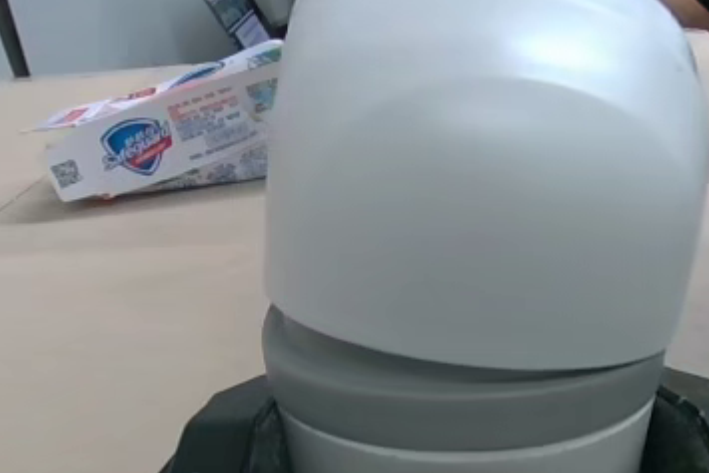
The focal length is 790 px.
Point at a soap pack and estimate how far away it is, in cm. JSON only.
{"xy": [166, 142], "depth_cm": 33.8}
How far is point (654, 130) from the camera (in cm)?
6.5
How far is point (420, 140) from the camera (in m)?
0.061
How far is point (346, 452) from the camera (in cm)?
7.3
